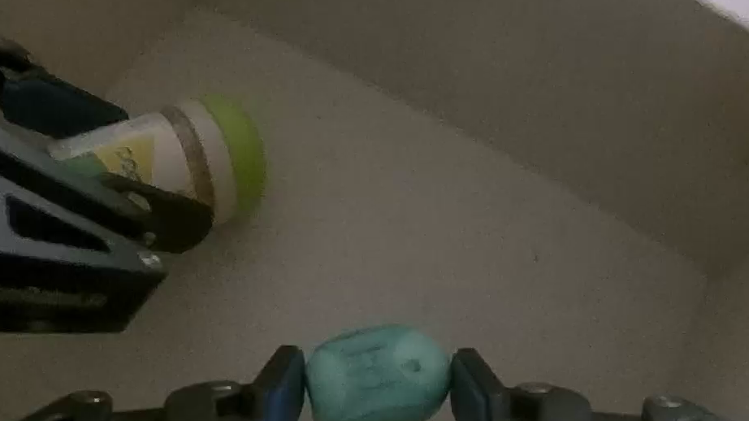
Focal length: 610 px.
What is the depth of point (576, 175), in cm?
22.3
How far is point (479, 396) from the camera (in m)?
0.104
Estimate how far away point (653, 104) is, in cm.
18.1
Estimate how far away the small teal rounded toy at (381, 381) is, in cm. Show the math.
Physical size ≈ 3.0 cm
Endpoints: (308, 396), (448, 368)
Apparent size = √((448 − 308)² + (396 − 368)²) = 143 px
Distance = focal length × physical size ÷ apparent size = 610 × 3.0 ÷ 143 = 12.8 cm
